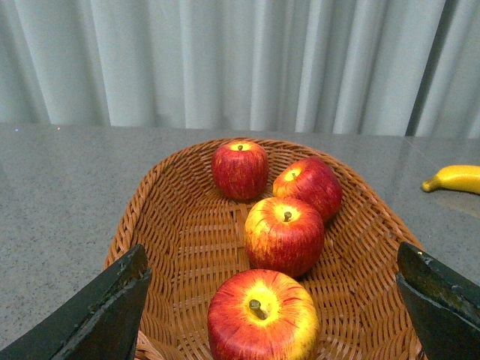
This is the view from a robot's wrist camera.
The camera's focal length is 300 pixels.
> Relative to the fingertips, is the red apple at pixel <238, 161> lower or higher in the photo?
higher
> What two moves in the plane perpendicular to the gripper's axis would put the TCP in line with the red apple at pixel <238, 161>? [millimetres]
9 mm to the left and 78 mm down
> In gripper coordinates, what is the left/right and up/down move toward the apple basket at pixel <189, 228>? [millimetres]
65 mm to the left and 141 mm down
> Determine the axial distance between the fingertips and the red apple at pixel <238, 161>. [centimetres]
roughly 23.0 cm
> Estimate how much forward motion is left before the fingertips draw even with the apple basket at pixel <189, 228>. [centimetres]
roughly 18.8 cm
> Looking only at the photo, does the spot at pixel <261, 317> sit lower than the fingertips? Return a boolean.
true
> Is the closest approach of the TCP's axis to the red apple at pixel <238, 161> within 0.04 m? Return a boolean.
false
